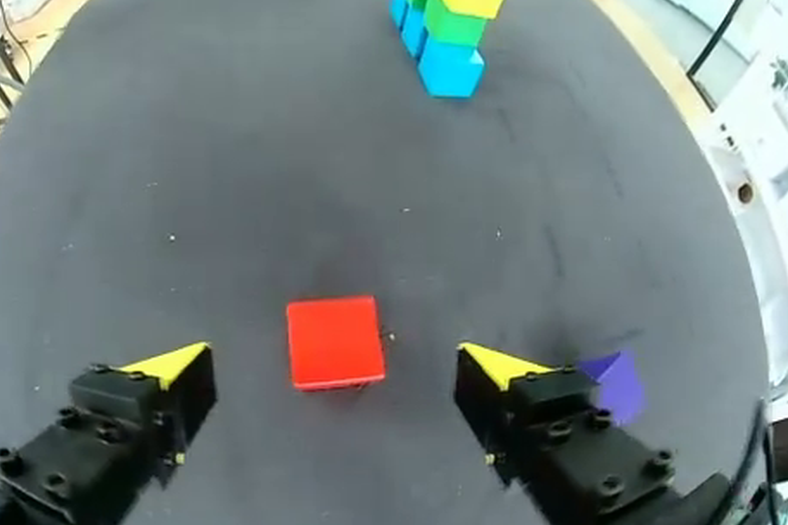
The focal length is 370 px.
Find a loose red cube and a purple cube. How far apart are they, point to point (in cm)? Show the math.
Loose red cube: pixel (336, 342), depth: about 11.6 cm
Purple cube: pixel (614, 380), depth: about 11.3 cm
Difference across the image: about 11.9 cm
Depth difference = 11.6 - 11.3 = 0.3 cm
Distance = sqrt(difference across the image^2 + depth difference^2) = sqrt(11.9^2 + 0.3^2) = 11.9 cm
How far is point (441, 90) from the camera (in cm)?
21.9
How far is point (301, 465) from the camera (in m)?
0.12
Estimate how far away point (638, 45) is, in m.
2.04
